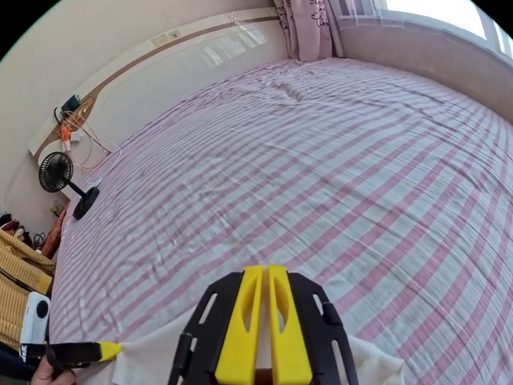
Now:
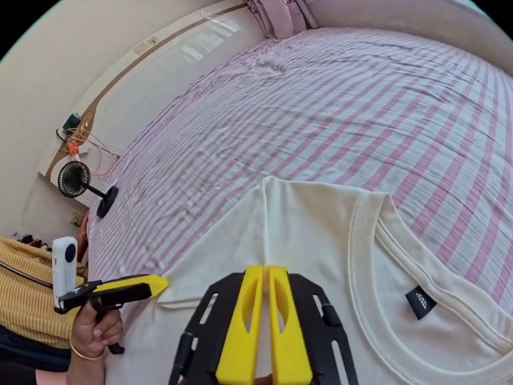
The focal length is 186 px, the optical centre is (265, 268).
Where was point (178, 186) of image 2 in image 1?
[151, 224]
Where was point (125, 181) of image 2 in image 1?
[107, 185]
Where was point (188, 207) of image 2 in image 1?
[155, 262]
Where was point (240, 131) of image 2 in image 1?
[234, 172]
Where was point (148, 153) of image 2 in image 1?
[135, 160]
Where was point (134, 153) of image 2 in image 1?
[124, 153]
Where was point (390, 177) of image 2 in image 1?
[408, 313]
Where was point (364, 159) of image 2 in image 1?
[382, 272]
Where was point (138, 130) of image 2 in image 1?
[136, 128]
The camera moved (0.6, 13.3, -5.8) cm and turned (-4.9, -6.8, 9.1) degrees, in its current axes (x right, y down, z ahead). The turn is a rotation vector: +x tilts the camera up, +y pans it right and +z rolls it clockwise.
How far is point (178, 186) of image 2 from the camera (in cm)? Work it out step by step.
Same point in image 1: (151, 224)
Lens distortion: too large to triangulate
Depth by eye ≈ 46.7 cm
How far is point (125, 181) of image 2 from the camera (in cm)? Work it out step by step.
Same point in image 1: (107, 185)
Lens distortion: too large to triangulate
Depth by eye ≈ 80.5 cm
